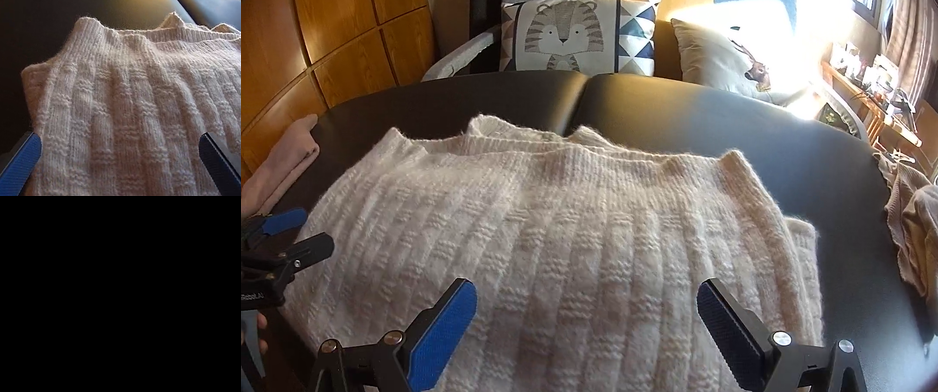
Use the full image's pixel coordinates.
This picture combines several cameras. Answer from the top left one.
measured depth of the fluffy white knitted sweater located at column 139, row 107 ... 14.7 centimetres
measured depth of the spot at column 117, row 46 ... 20.4 centimetres
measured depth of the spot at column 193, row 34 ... 22.9 centimetres
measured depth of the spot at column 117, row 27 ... 27.5 centimetres
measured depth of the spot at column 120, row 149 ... 13.2 centimetres
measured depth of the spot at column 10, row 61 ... 21.6 centimetres
